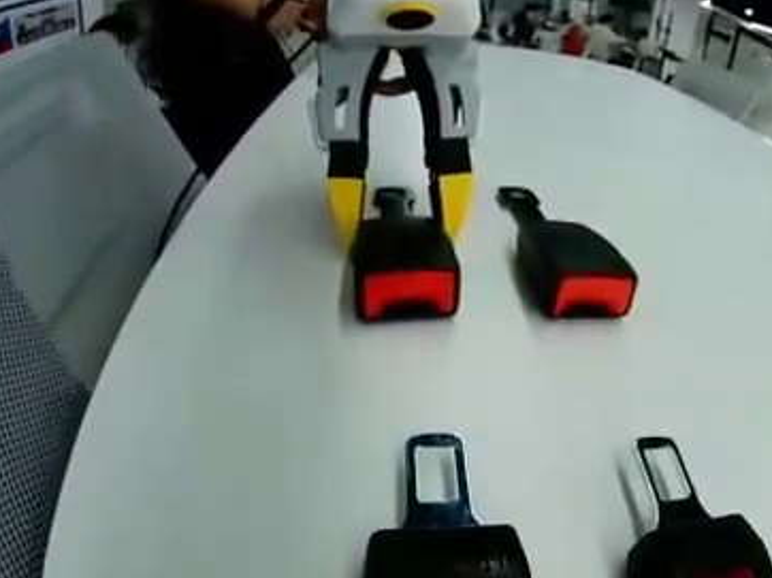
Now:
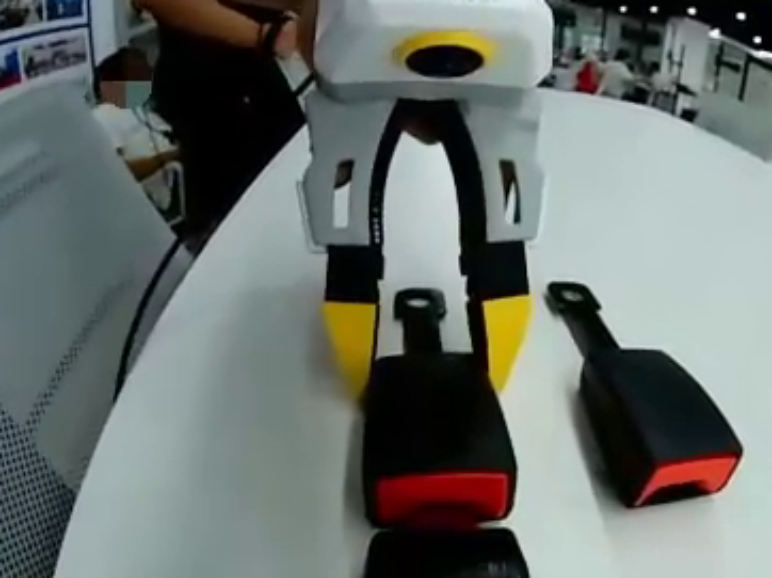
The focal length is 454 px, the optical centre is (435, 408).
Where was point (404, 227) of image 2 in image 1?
[383, 150]
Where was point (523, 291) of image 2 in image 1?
[467, 170]
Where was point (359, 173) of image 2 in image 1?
[352, 95]
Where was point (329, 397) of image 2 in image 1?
[326, 257]
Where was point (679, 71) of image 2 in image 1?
[666, 37]
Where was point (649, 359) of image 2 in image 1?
[569, 227]
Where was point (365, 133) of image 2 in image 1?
[357, 68]
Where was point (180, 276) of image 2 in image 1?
[199, 190]
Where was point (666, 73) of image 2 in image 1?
[653, 39]
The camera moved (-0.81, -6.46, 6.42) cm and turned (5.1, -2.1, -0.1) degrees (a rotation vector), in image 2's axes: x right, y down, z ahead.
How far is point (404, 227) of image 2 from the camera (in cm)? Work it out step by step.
In image 1: (383, 150)
Lens distortion: too large to triangulate
Depth by eye ≈ 33.4 cm
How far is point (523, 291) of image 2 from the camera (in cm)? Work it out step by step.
In image 1: (467, 170)
Lens distortion: too large to triangulate
Depth by eye ≈ 18.5 cm
